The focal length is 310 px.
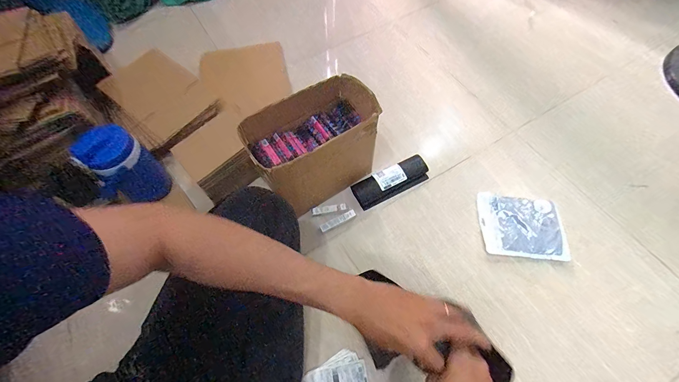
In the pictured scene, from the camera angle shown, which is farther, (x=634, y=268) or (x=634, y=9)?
(x=634, y=9)

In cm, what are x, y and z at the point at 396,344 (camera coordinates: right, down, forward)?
(7.6, 20.3, 40.4)

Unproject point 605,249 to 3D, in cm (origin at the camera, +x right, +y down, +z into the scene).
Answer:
(62.9, 13.7, 72.1)

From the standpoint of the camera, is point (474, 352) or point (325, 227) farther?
point (325, 227)

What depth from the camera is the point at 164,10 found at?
118.5cm

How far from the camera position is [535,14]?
1116 mm

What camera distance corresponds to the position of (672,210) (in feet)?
2.488

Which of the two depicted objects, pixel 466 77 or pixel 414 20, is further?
pixel 414 20

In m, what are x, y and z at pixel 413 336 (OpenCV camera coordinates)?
(0.096, 0.189, 0.396)

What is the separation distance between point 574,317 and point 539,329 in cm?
8.2

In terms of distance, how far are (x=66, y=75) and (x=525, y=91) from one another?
4.266ft

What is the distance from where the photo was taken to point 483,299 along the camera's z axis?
671 mm

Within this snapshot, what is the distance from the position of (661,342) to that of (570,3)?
3.788ft

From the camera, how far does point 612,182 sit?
2.672 feet

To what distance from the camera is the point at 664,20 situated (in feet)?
3.485

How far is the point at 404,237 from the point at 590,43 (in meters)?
0.994

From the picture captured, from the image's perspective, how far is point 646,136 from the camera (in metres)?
0.887

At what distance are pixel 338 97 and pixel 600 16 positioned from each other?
1101mm

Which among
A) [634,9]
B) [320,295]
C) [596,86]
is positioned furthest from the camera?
[634,9]

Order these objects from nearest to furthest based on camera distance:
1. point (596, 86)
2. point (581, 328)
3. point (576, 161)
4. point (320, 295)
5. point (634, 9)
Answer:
point (320, 295) < point (581, 328) < point (576, 161) < point (596, 86) < point (634, 9)

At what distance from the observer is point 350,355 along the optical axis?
617mm

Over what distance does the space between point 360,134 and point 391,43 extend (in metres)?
0.650

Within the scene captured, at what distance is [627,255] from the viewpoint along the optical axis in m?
0.710
